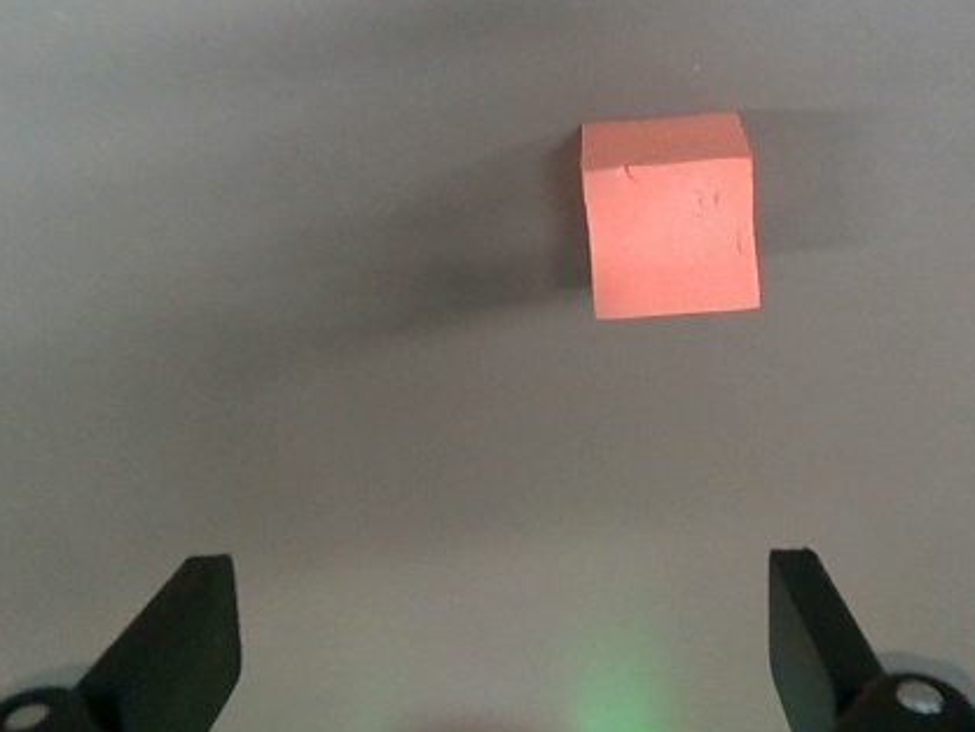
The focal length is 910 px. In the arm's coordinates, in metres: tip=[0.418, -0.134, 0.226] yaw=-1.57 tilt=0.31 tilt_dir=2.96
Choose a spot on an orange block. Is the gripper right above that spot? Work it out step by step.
Orange block: at (665, 178)
Where the gripper would land: (563, 156)
Error right in the image ≈ 0.040 m
Error up in the image ≈ 0.007 m, after correcting for the viewing angle (in raw pixels, the point is below the landing spot)
Image right, in the arm's axes = (cos(yaw), sin(yaw)) = (cos(-1.57), sin(-1.57)) = (0.001, -1.000)
Image up, in the arm's axes = (-sin(yaw), cos(yaw)) = (1.000, 0.001)
Move = error right × image right + error up × image up = 0.040 × (0.001, -1.000) + 0.007 × (1.000, 0.001) = (0.007, -0.040) m
Target = tip + move = (0.418, -0.134) + (0.007, -0.040) = (0.425, -0.174) m
Distance to move = √(0.007² + (-0.040)²) = 0.041 m
Lined up (within 0.02 m)? 0.041 ≥ 0.02, so no
